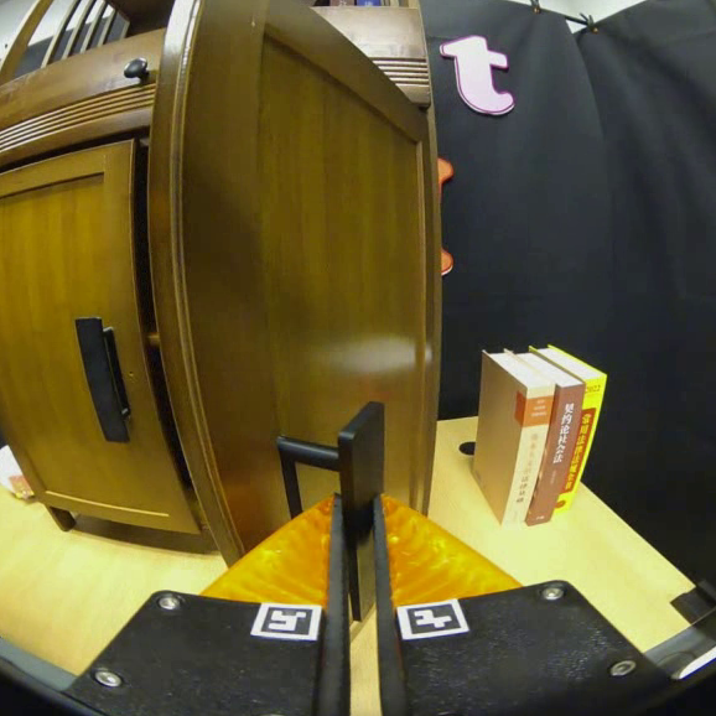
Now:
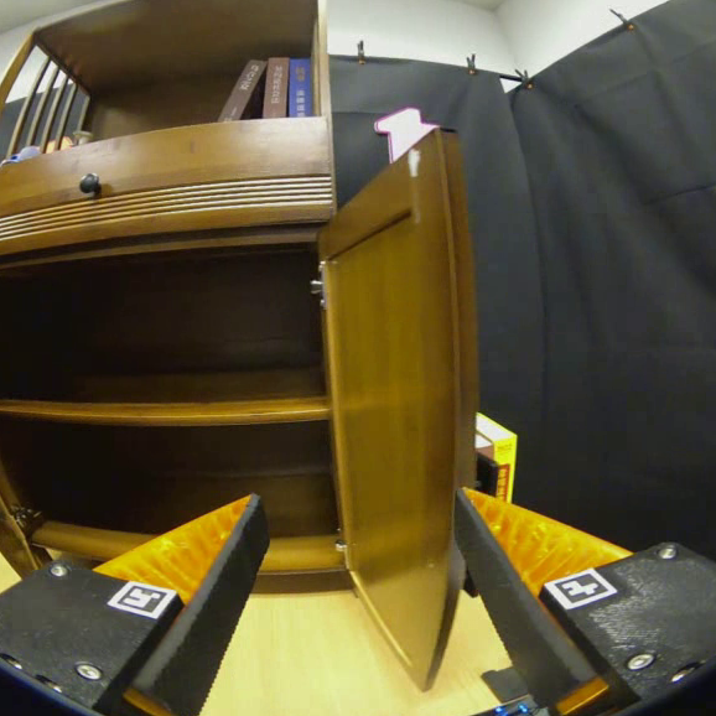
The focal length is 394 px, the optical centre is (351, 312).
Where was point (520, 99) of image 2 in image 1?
[587, 41]
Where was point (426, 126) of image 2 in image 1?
[493, 54]
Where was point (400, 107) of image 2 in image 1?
[465, 34]
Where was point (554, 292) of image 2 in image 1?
[624, 235]
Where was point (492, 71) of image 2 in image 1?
[556, 12]
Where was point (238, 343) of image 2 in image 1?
hidden
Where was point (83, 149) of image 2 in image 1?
[126, 42]
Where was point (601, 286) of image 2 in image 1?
[674, 232]
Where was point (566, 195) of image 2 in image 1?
[638, 136]
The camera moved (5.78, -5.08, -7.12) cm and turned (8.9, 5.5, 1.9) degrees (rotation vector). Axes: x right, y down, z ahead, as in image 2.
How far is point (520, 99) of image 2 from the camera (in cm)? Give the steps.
In image 1: (587, 41)
Lens distortion: too large to triangulate
Depth by eye ≈ 105.4 cm
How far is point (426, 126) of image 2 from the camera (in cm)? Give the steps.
In image 1: (493, 54)
Lens distortion: too large to triangulate
Depth by eye ≈ 99.5 cm
